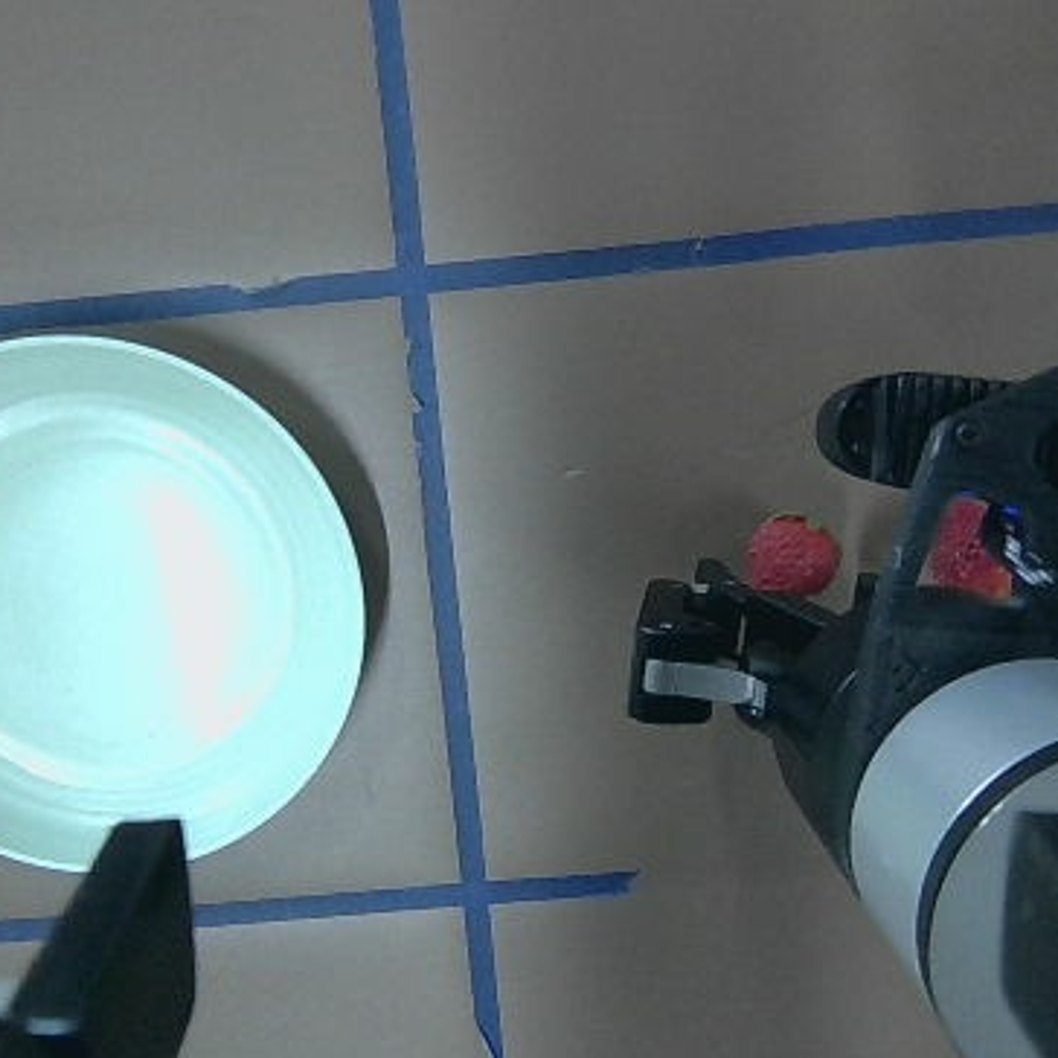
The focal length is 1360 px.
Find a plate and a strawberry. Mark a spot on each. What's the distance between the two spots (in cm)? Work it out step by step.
Plate: at (82, 574), depth ≈ 49.3 cm
Strawberry: at (794, 556), depth ≈ 47.6 cm
Difference in the image plane ≈ 25.4 cm
Depth difference = 49.3 − 47.6 = 1.7 cm
Total distance = √(difference in the image plane² + depth difference²) = √(25.4² + 1.7²) = 25.5 cm
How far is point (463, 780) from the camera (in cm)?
51.7
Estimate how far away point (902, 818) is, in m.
0.27
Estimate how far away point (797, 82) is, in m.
0.46
